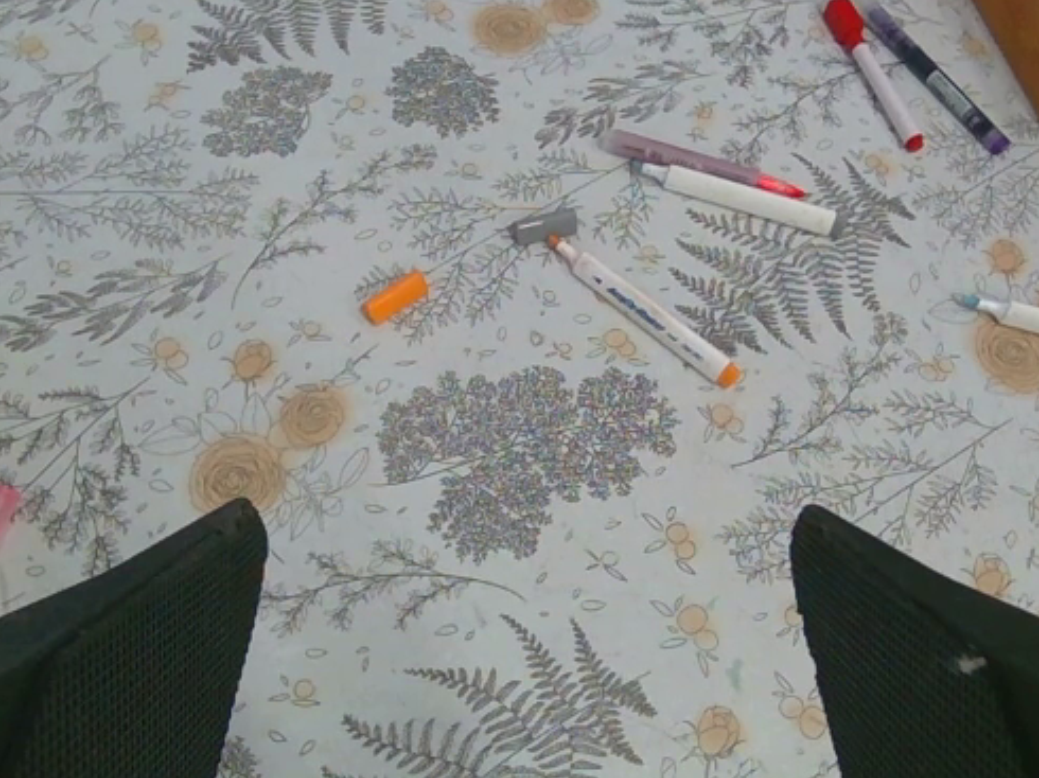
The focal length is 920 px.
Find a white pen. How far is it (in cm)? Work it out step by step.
Position in the image: (745, 202)
Opposite edges: (634, 168), (836, 225)
Size in the image = sqrt((836 - 634)^2 + (225 - 168)^2) = 210 px
Real size ≈ 10.5 cm
Distance = focal length * real size / size in the image = 920 * 10.5 / 210 = 46.0 cm
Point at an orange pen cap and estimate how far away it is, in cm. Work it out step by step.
Position in the image: (393, 295)
Opposite edges: (365, 317), (428, 278)
Size in the image = sqrt((428 - 365)^2 + (317 - 278)^2) = 74 px
Real size ≈ 3.4 cm
Distance = focal length * real size / size in the image = 920 * 3.4 / 74 = 42.3 cm
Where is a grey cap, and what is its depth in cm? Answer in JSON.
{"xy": [546, 223], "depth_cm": 44.1}
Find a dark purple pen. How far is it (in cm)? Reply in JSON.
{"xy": [938, 77], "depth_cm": 50.3}
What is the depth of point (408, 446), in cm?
39.4
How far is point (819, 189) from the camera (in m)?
0.47
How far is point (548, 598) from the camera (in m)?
0.37
